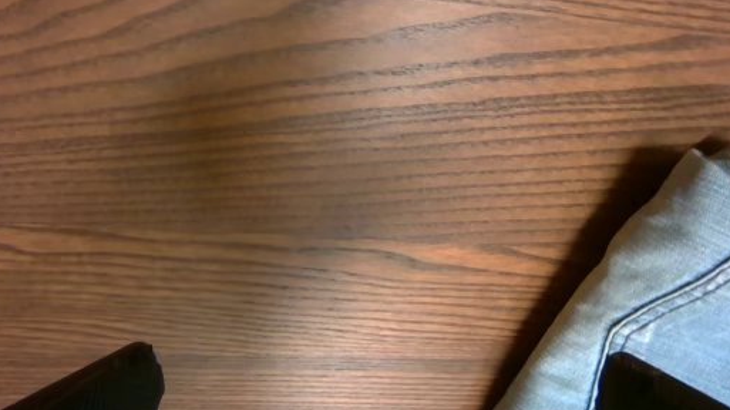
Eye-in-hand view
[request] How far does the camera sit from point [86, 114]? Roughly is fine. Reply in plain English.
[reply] Around 22 cm.
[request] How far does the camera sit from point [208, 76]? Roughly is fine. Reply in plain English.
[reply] Around 22 cm.
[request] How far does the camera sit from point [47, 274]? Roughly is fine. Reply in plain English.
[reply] Around 24 cm.
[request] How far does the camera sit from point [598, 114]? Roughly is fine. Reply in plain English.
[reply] Around 24 cm.
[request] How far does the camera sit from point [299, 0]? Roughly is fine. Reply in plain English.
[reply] Around 21 cm.
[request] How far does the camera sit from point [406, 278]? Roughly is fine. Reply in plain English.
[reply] Around 26 cm.
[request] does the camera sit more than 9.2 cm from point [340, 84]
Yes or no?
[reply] Yes
